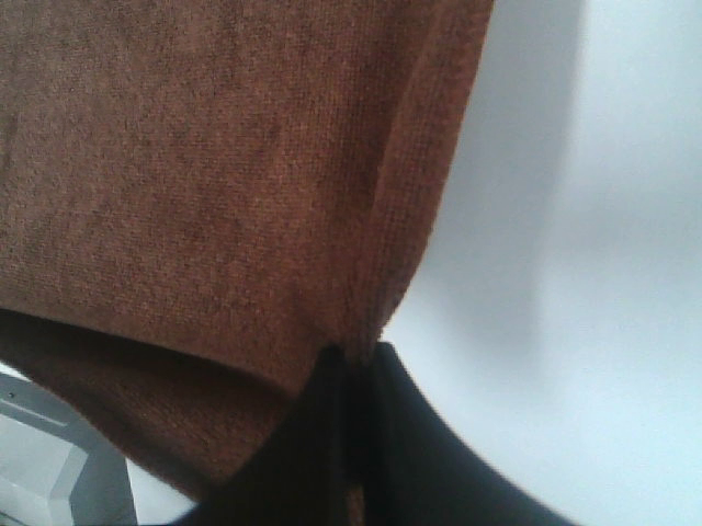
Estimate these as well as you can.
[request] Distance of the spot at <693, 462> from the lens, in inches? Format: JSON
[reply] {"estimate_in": 6.5}
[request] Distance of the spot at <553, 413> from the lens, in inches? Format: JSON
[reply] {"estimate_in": 7.1}
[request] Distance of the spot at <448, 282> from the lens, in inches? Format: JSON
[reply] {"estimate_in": 7.1}
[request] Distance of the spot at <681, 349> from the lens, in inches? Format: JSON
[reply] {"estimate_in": 6.2}
